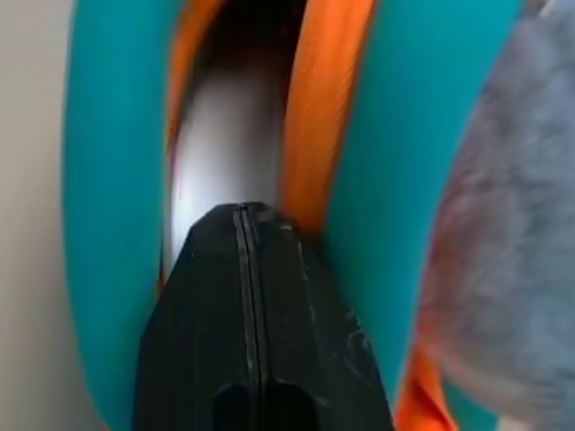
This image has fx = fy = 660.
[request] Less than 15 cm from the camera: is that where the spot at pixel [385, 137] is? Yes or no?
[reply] yes
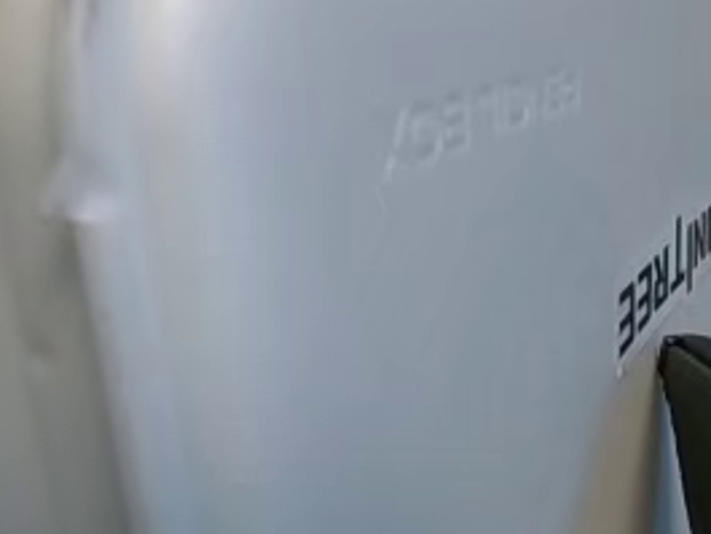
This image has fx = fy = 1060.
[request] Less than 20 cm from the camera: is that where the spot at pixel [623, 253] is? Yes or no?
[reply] yes
